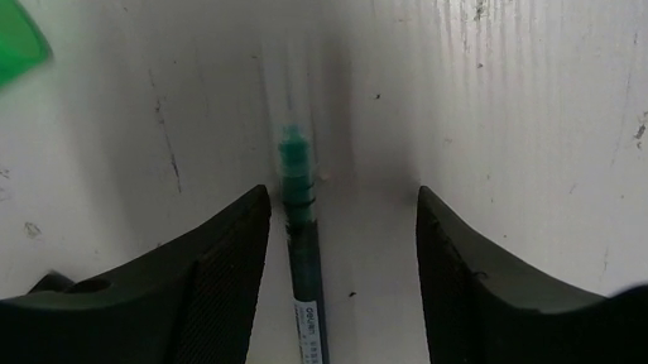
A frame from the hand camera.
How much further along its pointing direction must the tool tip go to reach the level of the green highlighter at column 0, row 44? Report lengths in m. About 0.011m
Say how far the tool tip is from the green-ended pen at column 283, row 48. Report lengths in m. About 0.047m
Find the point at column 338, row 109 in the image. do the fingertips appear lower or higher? Lower
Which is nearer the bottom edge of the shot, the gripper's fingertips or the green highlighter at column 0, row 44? The gripper's fingertips
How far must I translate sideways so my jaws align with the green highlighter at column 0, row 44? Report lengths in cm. Left: 8.1cm
